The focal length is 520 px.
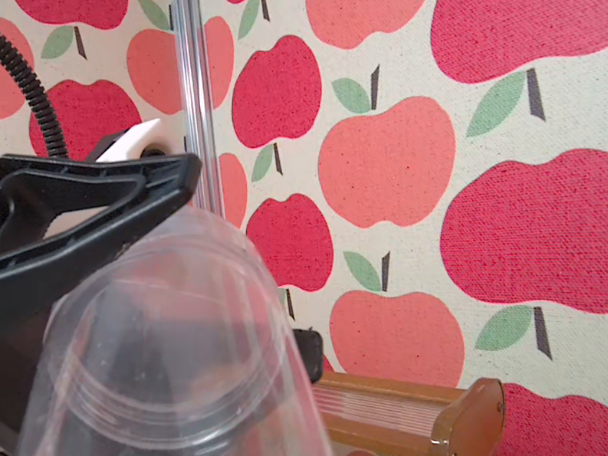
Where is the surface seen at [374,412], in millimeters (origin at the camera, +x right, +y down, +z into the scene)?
(49, 129, 398)

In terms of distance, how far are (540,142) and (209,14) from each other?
570 millimetres

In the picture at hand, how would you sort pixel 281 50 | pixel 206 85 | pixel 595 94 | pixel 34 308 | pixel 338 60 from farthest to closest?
pixel 206 85 → pixel 281 50 → pixel 338 60 → pixel 595 94 → pixel 34 308

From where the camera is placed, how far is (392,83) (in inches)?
25.97

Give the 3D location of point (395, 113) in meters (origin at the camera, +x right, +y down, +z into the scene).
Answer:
(0.094, -0.120, 0.659)

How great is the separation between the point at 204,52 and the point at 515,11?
508mm

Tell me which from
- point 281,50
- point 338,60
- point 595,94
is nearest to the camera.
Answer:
point 595,94

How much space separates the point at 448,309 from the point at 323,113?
0.931 feet

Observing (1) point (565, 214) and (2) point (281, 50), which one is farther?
(2) point (281, 50)

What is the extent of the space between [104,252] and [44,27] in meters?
0.77

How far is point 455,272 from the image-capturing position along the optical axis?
611 millimetres

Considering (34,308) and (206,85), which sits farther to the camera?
(206,85)

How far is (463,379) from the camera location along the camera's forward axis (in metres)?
0.61

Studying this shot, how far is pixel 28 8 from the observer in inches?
28.16

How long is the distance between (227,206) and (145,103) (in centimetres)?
21.2

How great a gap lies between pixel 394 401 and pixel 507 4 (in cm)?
36.9

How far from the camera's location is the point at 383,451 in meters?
0.35

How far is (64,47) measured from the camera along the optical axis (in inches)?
29.53

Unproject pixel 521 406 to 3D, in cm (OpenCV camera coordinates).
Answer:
(20.5, 16.9, 56.9)

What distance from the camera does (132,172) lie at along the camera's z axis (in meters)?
0.12

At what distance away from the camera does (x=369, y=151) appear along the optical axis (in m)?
0.69

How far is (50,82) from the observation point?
0.73m
